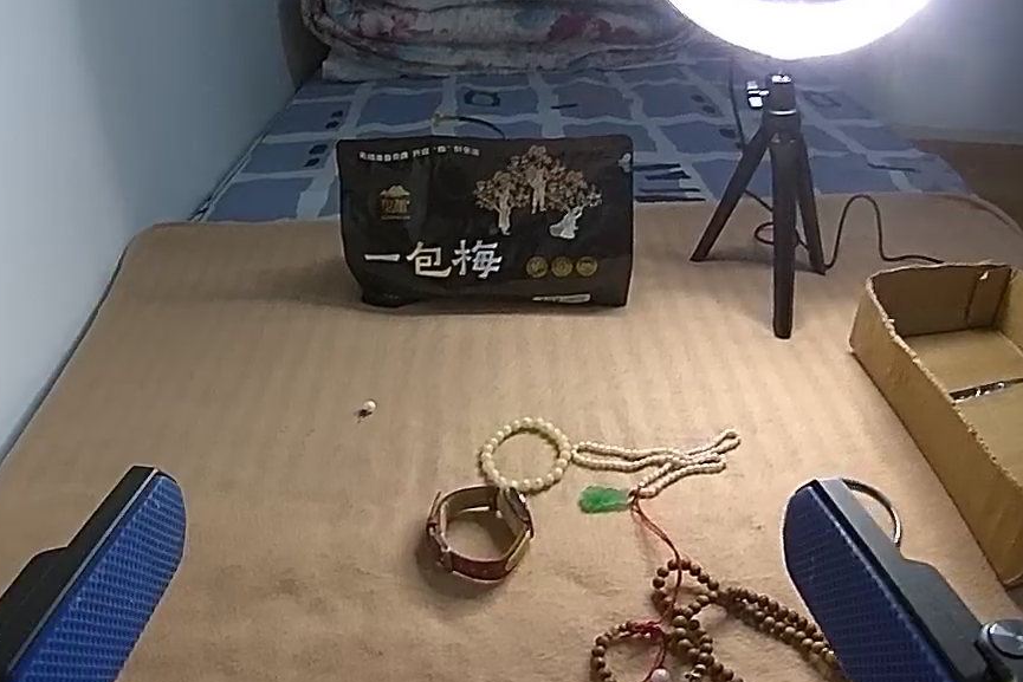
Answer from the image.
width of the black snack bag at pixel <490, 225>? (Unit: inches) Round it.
5 inches

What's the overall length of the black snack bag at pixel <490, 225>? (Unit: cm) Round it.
24 centimetres

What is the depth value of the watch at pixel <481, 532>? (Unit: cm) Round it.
40 centimetres

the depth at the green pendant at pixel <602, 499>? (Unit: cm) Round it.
42 centimetres

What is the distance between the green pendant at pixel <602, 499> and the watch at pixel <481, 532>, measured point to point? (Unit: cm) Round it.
7 centimetres

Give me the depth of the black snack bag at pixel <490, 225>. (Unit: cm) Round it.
58 centimetres

